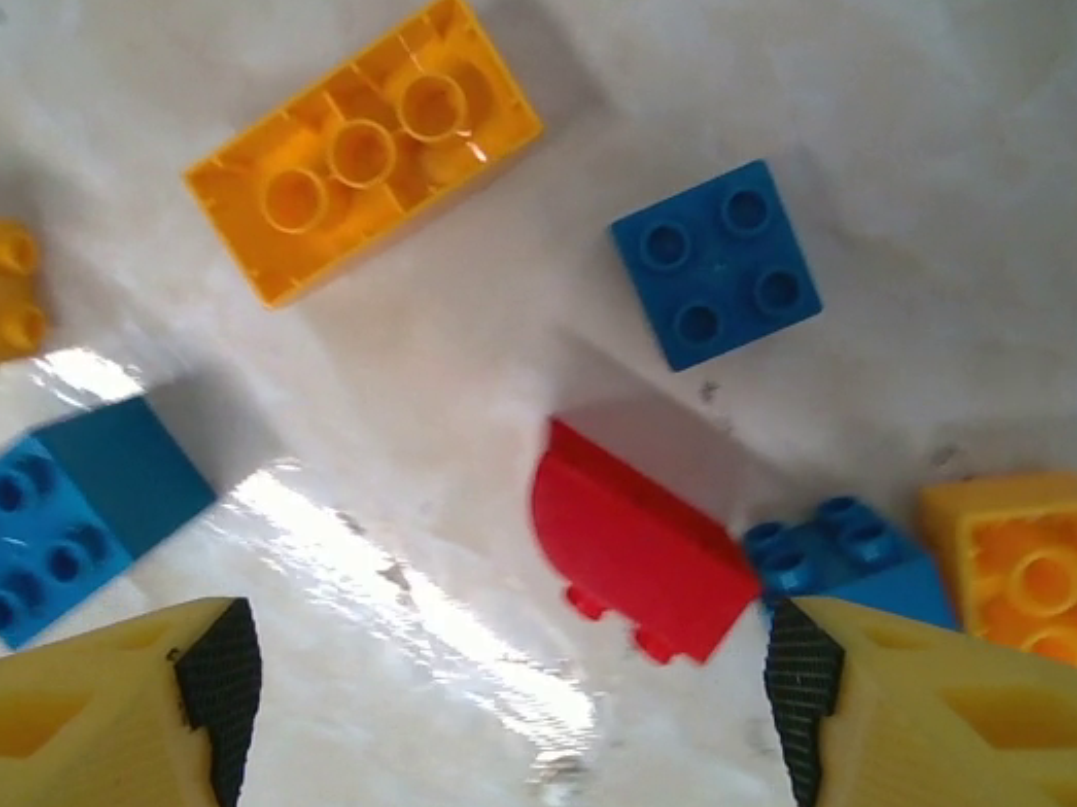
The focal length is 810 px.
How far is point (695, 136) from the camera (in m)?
0.170
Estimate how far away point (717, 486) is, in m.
0.178
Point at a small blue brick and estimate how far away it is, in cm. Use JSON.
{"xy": [841, 560], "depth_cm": 15.4}
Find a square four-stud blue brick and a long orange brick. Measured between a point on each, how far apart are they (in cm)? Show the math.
Square four-stud blue brick: pixel (717, 264), depth: about 15.3 cm
Long orange brick: pixel (363, 145), depth: about 15.6 cm
Offset in the image plane: about 7.1 cm
Depth offset = 15.6 - 15.3 = 0.3 cm
Distance = sqrt(offset in the image plane^2 + depth offset^2) = sqrt(7.1^2 + 0.3^2) = 7.1 cm
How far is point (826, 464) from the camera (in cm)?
17.6
